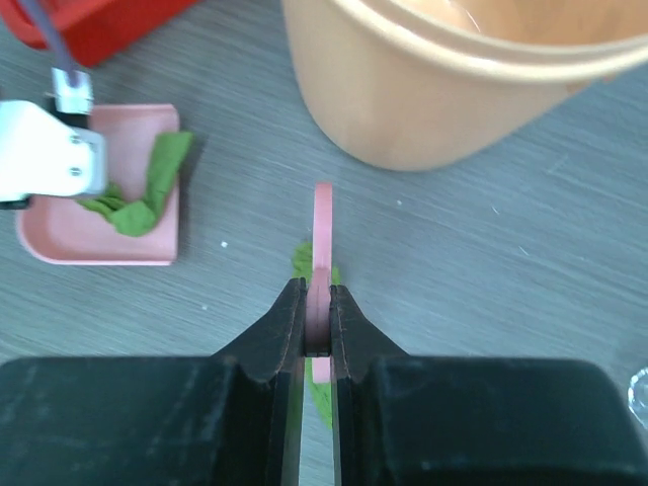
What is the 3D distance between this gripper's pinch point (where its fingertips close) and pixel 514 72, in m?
0.113

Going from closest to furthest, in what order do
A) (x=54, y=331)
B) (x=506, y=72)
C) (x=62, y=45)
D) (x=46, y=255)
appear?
1. (x=506, y=72)
2. (x=62, y=45)
3. (x=46, y=255)
4. (x=54, y=331)

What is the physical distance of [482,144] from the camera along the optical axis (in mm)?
284

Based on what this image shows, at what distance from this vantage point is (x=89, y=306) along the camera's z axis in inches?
14.49

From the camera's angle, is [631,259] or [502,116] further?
[631,259]

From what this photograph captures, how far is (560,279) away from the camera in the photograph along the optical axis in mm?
384

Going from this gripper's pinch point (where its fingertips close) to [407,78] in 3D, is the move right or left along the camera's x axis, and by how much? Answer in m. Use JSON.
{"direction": "right", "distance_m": 0.040}

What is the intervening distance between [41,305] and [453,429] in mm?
437

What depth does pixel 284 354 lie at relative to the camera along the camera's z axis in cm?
8.0

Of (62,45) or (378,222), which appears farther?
(378,222)

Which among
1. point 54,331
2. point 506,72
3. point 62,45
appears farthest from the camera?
point 54,331

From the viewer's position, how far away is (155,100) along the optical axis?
0.382 meters

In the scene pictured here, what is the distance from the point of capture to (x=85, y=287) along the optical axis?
369mm

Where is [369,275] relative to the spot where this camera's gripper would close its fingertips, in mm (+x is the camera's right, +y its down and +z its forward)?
(44, 14, 229)

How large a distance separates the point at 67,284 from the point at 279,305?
1.125 feet

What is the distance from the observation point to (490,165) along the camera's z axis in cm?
38.9

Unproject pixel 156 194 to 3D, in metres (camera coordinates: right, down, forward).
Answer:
(-0.148, -0.042, 0.344)

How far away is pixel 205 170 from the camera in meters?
0.379

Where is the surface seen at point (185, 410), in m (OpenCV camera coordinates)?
(-0.011, 0.014, 0.032)

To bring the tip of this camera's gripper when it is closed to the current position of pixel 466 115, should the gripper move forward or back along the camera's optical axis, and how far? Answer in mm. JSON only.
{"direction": "forward", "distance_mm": 58}

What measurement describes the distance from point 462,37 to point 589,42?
197 mm

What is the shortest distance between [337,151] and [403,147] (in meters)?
0.113

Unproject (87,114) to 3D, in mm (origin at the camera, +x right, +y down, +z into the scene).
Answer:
(-146, -78, 240)

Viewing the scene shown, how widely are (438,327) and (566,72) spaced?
0.884 feet

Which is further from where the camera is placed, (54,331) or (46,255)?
(54,331)

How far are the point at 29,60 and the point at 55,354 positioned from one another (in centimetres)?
28.4

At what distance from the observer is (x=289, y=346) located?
3.37 inches
